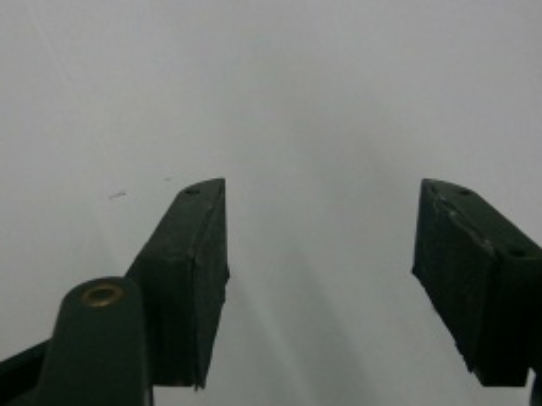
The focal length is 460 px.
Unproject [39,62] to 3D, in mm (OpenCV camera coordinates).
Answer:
(-90, -55, 180)

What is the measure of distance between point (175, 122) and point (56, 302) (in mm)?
78

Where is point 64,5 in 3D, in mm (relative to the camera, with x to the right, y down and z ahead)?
(-84, -81, 187)

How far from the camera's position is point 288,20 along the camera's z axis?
0.654 ft

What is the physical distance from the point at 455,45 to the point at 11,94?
0.621 feet

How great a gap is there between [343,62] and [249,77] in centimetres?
4.2

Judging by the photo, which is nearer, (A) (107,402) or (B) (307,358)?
(A) (107,402)

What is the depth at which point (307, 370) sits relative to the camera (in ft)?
0.54

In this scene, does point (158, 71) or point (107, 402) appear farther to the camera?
point (158, 71)

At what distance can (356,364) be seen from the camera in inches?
6.63

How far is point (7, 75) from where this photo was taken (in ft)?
0.58

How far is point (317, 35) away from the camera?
7.86 inches

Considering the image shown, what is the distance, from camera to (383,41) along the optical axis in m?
0.20

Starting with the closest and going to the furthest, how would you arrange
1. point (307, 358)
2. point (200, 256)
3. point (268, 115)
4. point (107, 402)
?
point (107, 402) → point (200, 256) → point (307, 358) → point (268, 115)

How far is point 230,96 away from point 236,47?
0.90 inches

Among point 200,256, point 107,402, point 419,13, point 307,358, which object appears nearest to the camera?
point 107,402

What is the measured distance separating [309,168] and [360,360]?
0.07 m

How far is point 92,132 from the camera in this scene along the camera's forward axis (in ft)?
0.58

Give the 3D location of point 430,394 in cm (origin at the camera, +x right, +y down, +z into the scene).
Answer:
(5.8, 7.0, 16.9)

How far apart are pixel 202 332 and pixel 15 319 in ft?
0.36

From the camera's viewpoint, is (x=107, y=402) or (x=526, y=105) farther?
(x=526, y=105)

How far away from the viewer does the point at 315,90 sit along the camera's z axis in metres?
0.19

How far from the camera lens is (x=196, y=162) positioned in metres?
0.18
